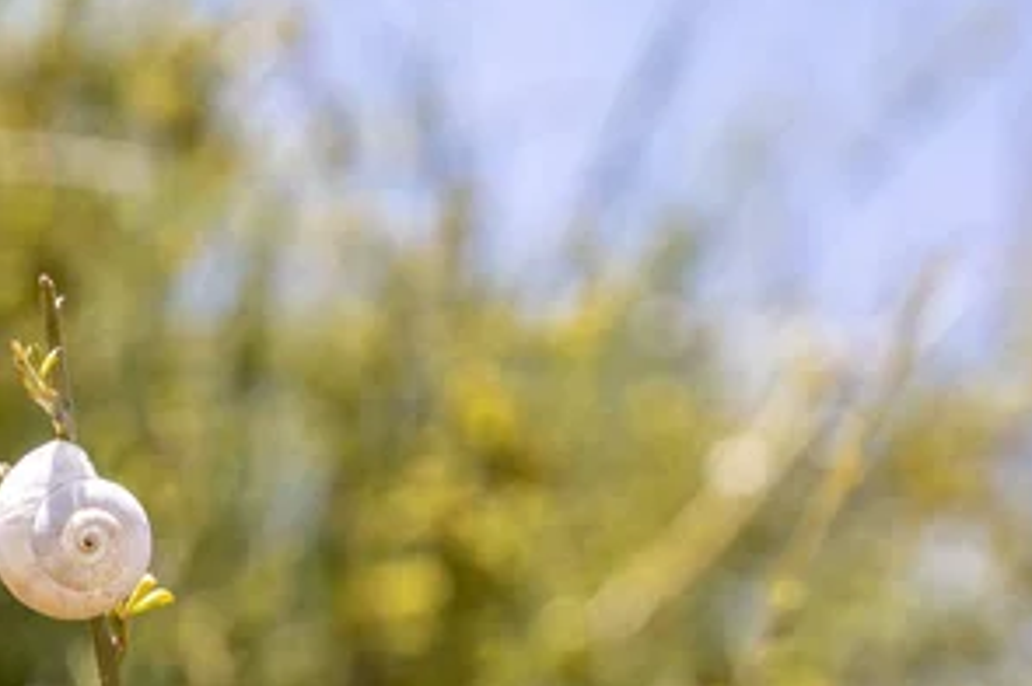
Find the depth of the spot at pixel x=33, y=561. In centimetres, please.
Approx. 22.7 cm.

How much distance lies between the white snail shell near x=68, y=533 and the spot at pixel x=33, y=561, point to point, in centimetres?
Approx. 0.4 cm.

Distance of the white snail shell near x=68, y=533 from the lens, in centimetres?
Approx. 22.6 cm.

